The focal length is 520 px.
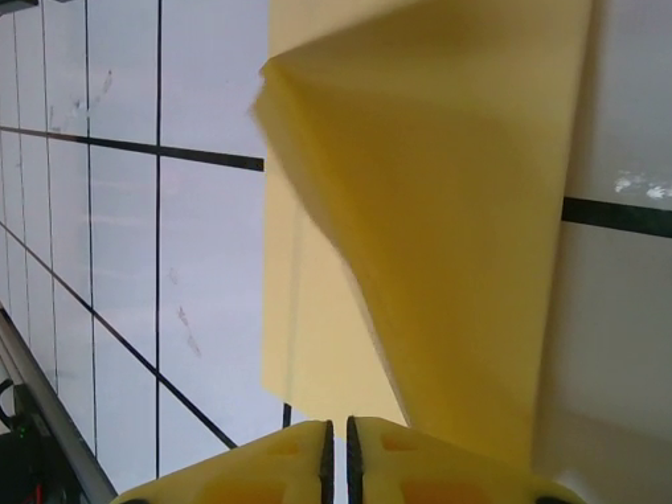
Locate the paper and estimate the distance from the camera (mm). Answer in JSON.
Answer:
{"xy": [438, 193], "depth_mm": 107}

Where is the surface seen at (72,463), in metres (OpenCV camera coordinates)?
(-0.187, 0.150, 0.365)

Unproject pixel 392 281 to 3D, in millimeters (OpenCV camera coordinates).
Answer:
(13, 7, 119)

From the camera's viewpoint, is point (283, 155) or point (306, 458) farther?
point (283, 155)

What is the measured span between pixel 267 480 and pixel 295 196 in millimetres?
88

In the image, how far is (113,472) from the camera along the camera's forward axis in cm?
30.4

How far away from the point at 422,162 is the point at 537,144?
2.6 centimetres

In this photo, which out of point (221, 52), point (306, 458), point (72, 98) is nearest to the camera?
point (306, 458)

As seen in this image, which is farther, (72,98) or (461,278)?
(72,98)

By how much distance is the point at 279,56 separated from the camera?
145 millimetres

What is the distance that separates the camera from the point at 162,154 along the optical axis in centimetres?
21.3

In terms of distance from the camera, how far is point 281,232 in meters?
0.152

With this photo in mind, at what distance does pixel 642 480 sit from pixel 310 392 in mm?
86

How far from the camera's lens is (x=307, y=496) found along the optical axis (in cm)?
6.4

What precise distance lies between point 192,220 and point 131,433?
140mm

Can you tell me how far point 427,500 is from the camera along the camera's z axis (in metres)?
0.071

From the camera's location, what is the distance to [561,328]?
90 mm

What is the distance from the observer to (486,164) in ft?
0.321
